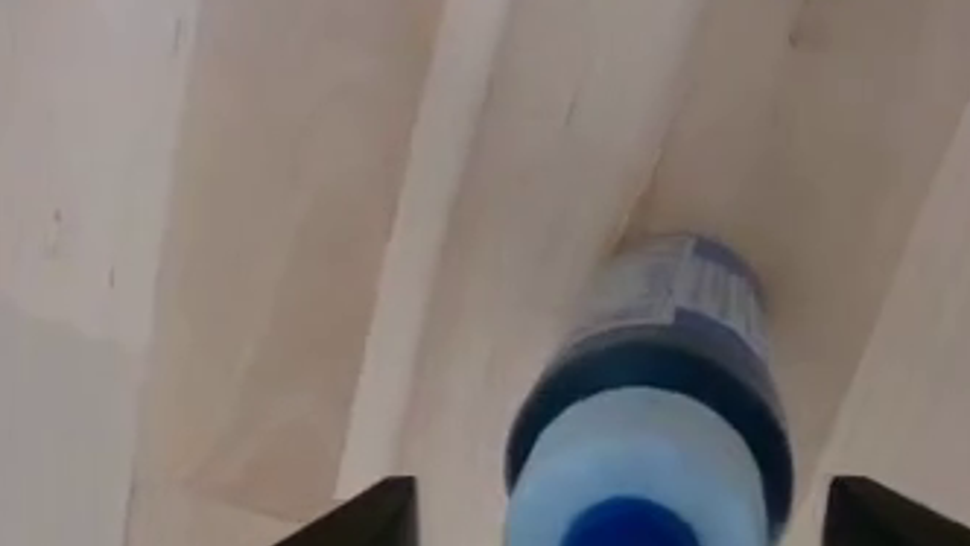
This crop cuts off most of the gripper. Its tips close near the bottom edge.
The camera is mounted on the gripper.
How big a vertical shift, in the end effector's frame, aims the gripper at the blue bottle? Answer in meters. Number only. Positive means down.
-0.017
